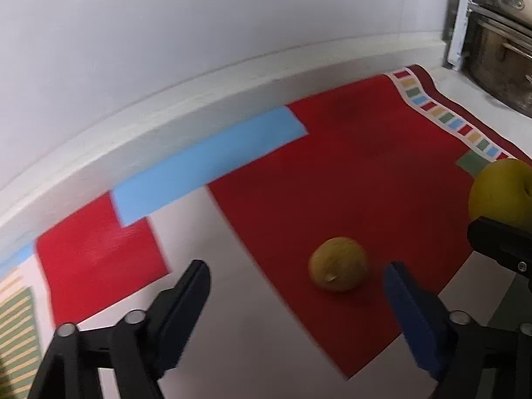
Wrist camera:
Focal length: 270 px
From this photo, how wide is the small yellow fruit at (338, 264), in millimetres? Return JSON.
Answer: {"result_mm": 31}
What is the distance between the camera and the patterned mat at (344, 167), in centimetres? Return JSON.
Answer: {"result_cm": 19.3}
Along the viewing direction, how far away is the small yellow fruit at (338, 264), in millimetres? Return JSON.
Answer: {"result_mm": 124}
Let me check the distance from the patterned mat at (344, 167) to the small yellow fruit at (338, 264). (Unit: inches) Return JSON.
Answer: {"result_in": 3.5}
